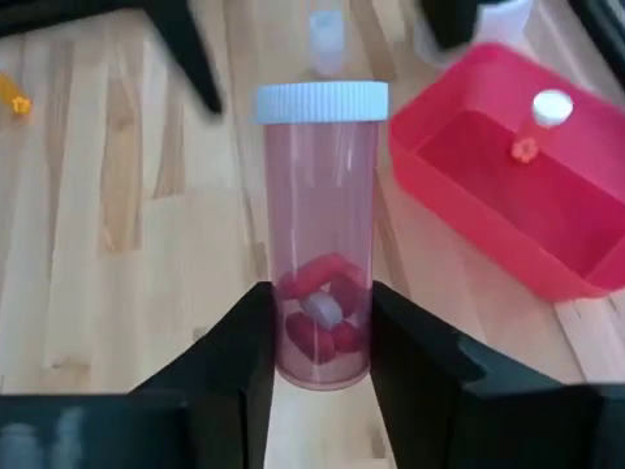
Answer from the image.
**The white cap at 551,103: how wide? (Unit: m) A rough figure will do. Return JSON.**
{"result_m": 0.03}

